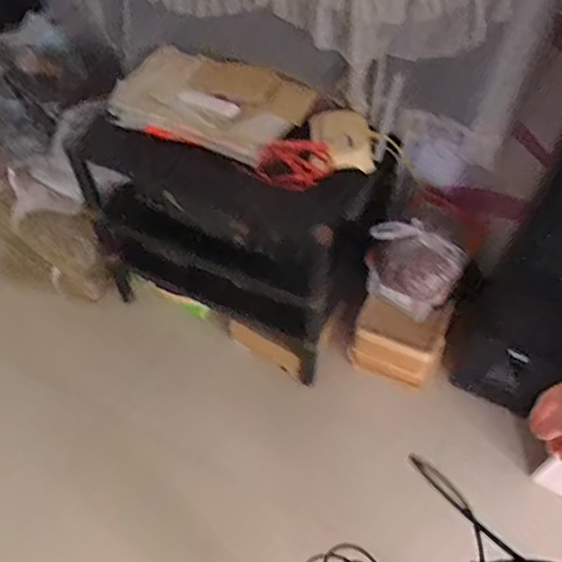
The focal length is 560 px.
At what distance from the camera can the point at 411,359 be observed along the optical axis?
139.9 centimetres

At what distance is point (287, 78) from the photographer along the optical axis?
1.282m

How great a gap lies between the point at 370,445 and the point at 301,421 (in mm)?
186

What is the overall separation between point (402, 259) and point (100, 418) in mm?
894

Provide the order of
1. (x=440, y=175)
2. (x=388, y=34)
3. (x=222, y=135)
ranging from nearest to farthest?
(x=388, y=34) < (x=222, y=135) < (x=440, y=175)

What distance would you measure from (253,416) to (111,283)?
0.574 meters

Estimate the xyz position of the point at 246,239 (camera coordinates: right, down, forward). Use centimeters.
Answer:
(-7.9, -9.6, 128.7)

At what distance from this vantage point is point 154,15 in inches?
52.72

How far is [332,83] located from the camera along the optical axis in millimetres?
1239

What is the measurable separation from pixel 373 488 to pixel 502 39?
3.367 ft

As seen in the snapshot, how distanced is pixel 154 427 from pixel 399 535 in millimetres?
663

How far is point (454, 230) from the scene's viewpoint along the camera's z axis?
1469 mm

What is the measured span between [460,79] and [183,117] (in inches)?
23.46

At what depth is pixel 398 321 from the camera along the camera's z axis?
1403mm

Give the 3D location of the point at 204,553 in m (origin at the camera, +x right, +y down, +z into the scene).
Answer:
(-0.170, 0.604, 1.239)

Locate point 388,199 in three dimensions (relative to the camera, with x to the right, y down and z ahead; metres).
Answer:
(0.274, -0.206, 1.417)

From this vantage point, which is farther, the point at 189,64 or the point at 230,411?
the point at 230,411

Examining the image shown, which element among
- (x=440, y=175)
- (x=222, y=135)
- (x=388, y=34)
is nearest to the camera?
(x=388, y=34)

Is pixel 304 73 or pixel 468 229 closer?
pixel 304 73

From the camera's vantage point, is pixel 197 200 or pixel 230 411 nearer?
pixel 197 200

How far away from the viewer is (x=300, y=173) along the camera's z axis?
1159 mm

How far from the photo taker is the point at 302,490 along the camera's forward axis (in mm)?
1352

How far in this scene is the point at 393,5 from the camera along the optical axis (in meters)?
1.055
